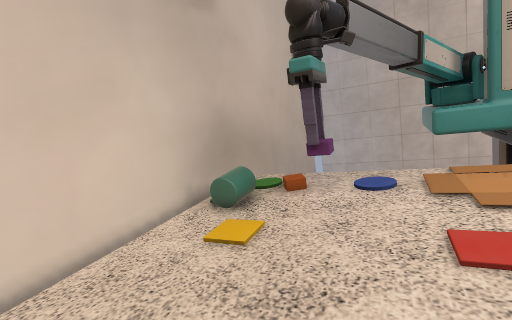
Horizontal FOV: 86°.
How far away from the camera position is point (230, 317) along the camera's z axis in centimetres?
27.5

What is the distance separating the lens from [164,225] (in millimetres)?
562

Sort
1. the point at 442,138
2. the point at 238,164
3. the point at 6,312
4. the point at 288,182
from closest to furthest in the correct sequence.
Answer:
the point at 6,312 < the point at 288,182 < the point at 238,164 < the point at 442,138

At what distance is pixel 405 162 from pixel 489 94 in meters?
1.81

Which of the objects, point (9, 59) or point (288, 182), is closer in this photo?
point (9, 59)

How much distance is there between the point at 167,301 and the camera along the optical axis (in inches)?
12.38

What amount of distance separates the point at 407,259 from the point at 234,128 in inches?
26.97

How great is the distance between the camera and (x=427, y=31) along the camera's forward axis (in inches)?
90.09

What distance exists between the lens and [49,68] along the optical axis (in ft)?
1.40

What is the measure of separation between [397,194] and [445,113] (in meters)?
0.57

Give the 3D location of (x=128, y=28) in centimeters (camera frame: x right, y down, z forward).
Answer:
(-26.2, -27.1, 56.4)

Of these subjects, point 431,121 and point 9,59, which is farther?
point 431,121

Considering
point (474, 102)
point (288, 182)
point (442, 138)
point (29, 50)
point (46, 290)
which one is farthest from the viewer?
point (442, 138)

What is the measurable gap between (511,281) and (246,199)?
18.73 inches

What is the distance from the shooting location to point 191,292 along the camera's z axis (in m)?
0.33

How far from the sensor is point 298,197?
616 millimetres

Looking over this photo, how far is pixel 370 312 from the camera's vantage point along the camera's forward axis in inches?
10.04

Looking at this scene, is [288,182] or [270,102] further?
[270,102]

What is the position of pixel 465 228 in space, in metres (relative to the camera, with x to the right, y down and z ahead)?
(0.290, 0.095, 0.379)

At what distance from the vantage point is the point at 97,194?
485 mm

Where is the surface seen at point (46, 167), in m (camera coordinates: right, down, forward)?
(-0.318, 0.011, 0.417)

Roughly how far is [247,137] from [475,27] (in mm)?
2307

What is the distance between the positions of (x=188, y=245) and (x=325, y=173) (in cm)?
47.7
